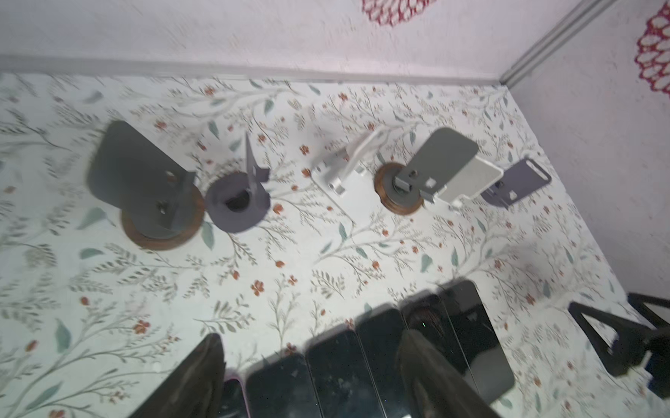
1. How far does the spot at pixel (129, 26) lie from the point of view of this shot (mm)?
~338 millimeters
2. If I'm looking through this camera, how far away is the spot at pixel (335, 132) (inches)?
~17.6 inches
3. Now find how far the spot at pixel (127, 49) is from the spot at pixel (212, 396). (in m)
~0.492 meters
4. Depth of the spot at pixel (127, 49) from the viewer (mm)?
~363 millimeters
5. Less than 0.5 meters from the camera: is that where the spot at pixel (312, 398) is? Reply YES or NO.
YES
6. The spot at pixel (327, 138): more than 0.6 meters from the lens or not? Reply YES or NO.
NO
